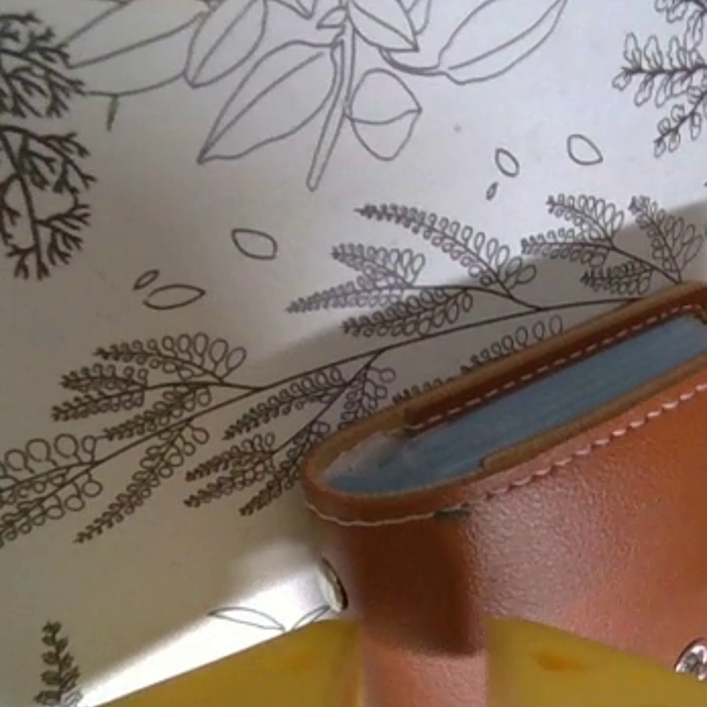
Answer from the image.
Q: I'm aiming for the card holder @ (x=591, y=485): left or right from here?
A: Right
